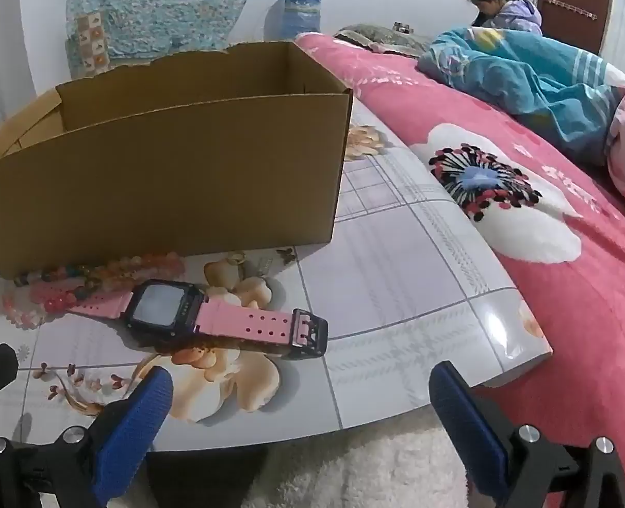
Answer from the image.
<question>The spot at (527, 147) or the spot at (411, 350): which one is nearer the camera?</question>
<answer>spot at (411, 350)</answer>
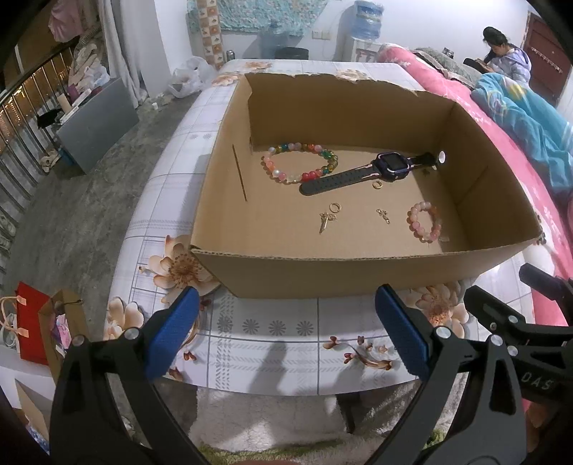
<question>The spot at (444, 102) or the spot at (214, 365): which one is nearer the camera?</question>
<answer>spot at (214, 365)</answer>
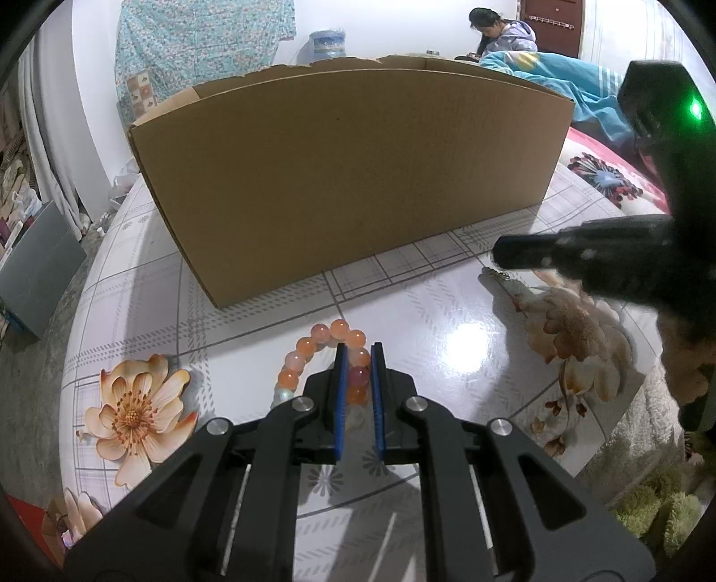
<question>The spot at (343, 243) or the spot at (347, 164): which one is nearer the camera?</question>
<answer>spot at (347, 164)</answer>
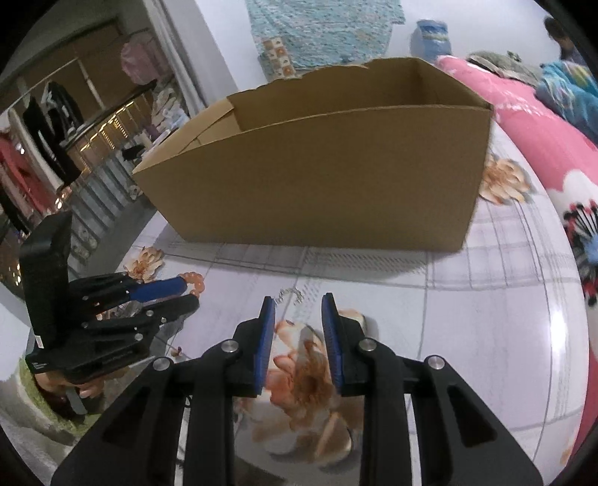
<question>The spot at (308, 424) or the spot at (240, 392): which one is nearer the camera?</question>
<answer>spot at (240, 392)</answer>
